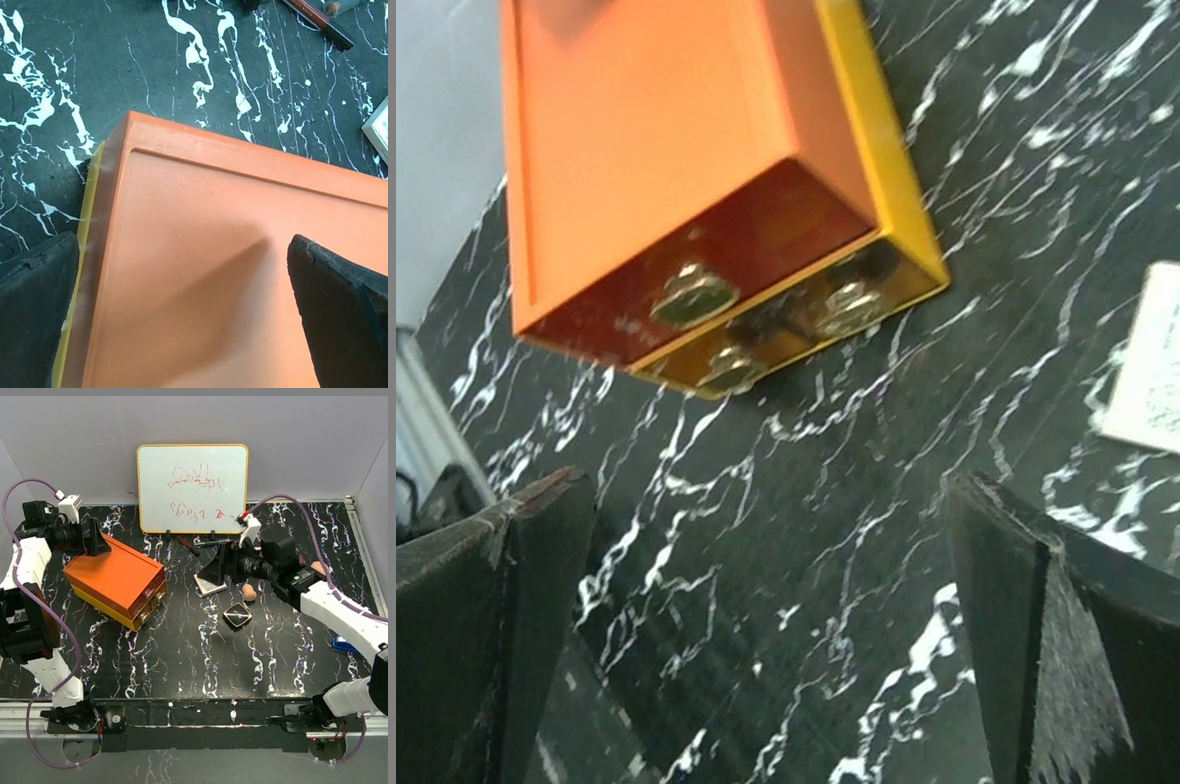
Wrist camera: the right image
(1) What's the z-distance of the point at 577,33 from the camera?
(A) 0.09 m
(B) 0.72 m
(C) 0.18 m
(D) 0.36 m
Solution: (D)
(2) What's the z-distance of the point at 564,202 from the camera?
(A) 0.34 m
(B) 0.51 m
Solution: (A)
(3) What's the z-distance of the point at 792,494 from the camera?
(A) 3.82 m
(B) 0.40 m
(C) 1.80 m
(D) 0.85 m
Solution: (B)
